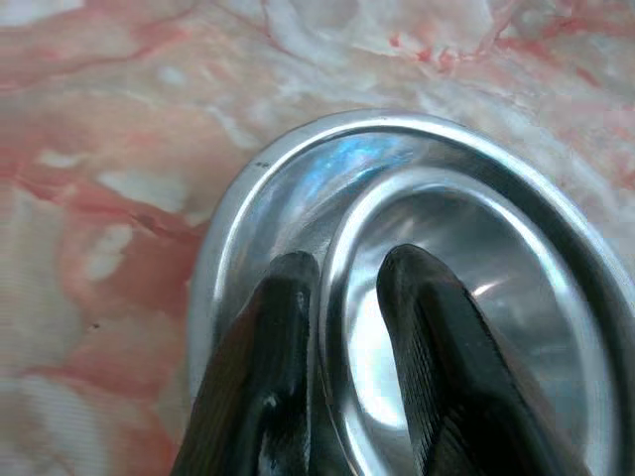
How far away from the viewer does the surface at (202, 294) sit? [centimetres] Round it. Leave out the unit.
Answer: 12
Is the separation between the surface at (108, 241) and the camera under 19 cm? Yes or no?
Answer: Yes
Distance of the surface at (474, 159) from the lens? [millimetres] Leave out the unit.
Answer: 160
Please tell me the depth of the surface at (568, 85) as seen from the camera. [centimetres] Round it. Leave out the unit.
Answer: 32
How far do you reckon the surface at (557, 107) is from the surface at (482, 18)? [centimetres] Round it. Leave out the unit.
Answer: 10
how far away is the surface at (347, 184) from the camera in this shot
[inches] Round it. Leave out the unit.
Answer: 6
